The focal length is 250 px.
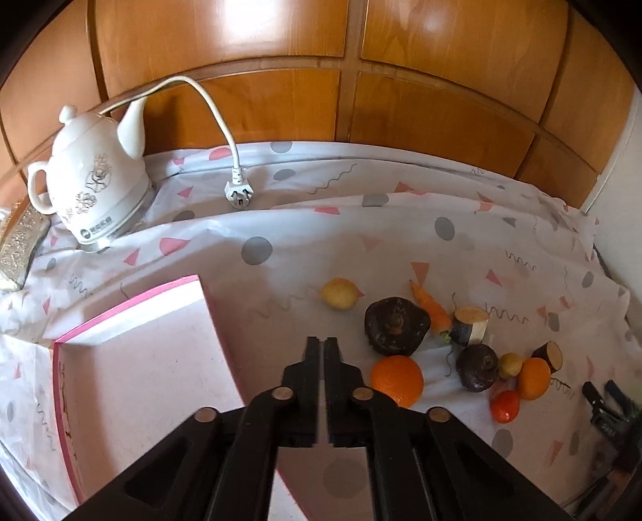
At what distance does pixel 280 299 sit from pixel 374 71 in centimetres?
31.7

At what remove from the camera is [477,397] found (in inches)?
6.35

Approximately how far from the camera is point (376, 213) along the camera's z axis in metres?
0.253

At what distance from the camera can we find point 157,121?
0.835 feet

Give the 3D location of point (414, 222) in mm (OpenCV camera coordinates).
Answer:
(110, -65, 265)

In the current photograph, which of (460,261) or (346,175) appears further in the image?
(346,175)

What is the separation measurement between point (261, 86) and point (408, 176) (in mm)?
241

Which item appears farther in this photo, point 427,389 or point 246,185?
point 246,185

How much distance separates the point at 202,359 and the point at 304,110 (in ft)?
1.073

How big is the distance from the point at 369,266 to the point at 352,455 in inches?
6.48

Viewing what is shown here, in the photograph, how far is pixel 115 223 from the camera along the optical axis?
0.227 metres

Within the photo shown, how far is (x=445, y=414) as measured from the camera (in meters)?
0.056

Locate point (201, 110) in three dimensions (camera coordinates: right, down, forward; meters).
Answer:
(-0.167, -0.240, 0.261)

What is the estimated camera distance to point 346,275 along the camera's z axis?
221 millimetres

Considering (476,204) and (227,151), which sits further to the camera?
(227,151)

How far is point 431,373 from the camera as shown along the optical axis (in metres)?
0.174

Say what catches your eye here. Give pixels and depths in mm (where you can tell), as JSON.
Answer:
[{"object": "patterned tablecloth", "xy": [361, 248], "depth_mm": 241}, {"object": "pink box", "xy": [132, 360], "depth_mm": 156}, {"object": "small yellow fruit", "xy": [339, 293], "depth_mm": 193}, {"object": "small red fruit", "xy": [505, 406], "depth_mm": 138}, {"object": "carrot", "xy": [431, 307]}, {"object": "white ceramic kettle", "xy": [94, 180]}]

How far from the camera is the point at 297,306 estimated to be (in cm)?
20.0
